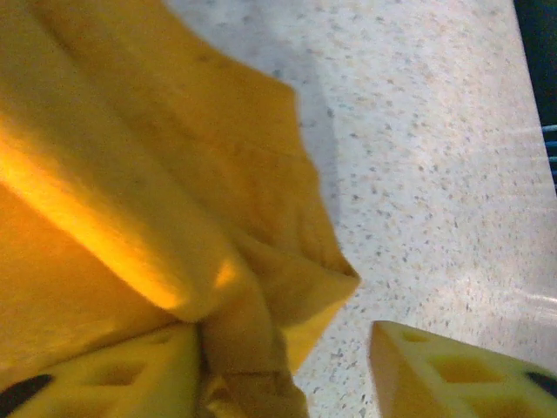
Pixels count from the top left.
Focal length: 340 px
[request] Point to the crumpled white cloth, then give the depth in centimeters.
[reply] no crumpled white cloth in this image
